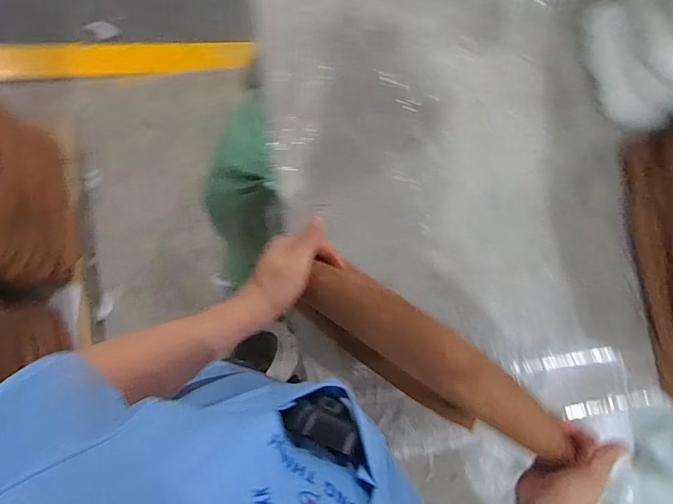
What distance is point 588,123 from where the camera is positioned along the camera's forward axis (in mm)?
802

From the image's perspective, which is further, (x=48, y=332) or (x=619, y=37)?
(x=48, y=332)

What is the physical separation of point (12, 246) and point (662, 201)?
132.0 cm

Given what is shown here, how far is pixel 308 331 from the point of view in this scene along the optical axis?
686 mm

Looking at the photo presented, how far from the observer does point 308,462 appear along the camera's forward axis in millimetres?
264

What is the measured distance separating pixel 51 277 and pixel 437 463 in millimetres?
1335

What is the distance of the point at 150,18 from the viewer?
1.702 m

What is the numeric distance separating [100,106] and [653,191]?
1.510m

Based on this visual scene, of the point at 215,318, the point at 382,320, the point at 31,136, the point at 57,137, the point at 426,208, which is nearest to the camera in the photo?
the point at 215,318

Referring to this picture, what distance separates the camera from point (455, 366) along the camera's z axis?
0.494 metres

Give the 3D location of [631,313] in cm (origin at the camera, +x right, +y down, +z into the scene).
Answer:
(51.9, 10.9, 79.3)

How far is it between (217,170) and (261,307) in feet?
1.664

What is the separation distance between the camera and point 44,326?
1.015m

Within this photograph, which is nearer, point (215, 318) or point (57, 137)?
point (215, 318)

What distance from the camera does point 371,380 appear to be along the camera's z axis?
0.691 m

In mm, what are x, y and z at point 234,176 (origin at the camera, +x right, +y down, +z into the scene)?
(-204, -150, 841)

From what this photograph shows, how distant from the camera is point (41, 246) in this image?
1.055m

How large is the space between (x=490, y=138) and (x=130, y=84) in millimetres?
1223

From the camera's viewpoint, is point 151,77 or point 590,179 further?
point 151,77

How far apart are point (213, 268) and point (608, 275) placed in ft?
3.536

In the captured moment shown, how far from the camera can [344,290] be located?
0.487 m

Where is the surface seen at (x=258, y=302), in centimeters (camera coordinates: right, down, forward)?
(-8.5, 5.5, 46.0)

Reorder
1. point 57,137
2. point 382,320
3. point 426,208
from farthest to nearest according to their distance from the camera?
point 57,137 → point 426,208 → point 382,320
